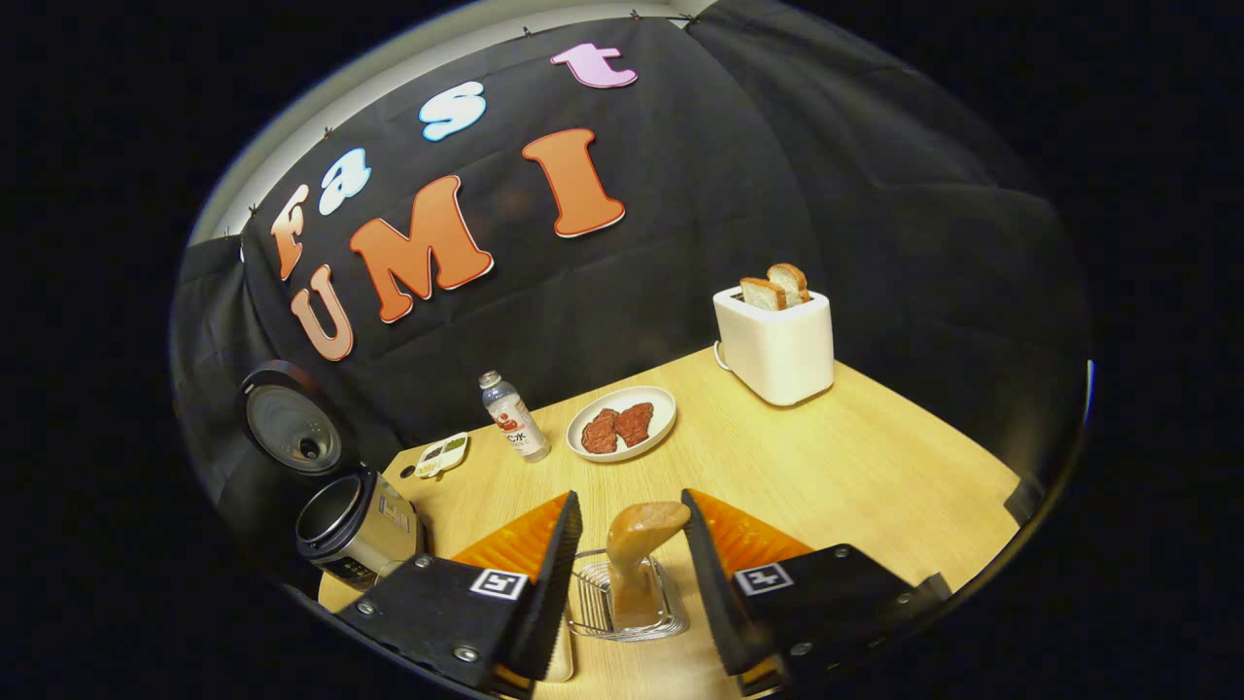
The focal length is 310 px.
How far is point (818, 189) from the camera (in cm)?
54.4
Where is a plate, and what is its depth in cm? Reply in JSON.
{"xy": [633, 395], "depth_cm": 59.1}
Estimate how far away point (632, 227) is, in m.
0.610
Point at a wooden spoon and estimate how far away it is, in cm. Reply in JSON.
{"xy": [645, 523], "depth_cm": 11.1}
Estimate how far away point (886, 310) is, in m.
0.534
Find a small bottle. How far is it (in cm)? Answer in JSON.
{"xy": [502, 402], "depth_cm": 47.8}
